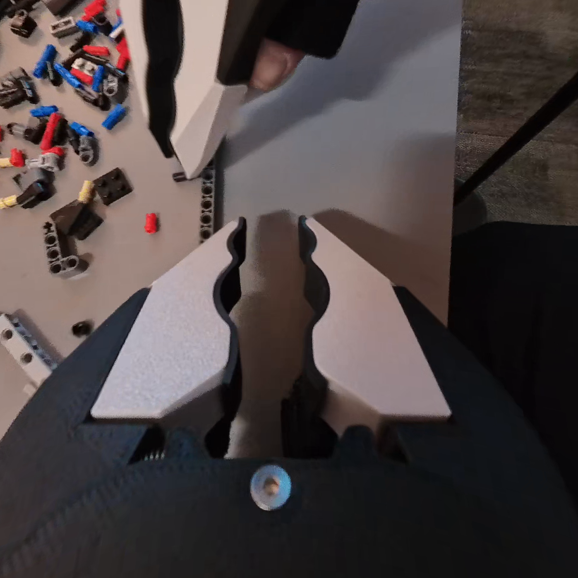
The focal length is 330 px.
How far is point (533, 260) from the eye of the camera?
291 mm

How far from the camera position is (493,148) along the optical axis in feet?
3.235

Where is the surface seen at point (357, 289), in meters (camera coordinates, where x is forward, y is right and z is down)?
(0.094, 0.019, 0.000)

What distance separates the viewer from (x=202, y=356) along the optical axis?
75 millimetres

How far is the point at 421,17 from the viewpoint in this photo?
18.8cm

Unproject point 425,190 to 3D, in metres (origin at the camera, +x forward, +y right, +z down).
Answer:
(0.170, 0.070, -0.051)

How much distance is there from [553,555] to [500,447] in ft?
0.047

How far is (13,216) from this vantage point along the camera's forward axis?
0.567 ft

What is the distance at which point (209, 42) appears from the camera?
0.099 meters

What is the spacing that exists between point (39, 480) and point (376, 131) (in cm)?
19.0

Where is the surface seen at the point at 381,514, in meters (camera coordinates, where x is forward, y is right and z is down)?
(0.050, 0.013, 0.031)

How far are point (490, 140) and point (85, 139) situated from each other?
3.763 ft

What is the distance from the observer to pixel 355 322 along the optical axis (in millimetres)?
85

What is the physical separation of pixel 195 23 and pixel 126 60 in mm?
124

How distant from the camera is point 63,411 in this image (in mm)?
64

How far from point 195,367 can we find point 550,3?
5.416ft

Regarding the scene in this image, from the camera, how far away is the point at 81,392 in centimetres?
6.7
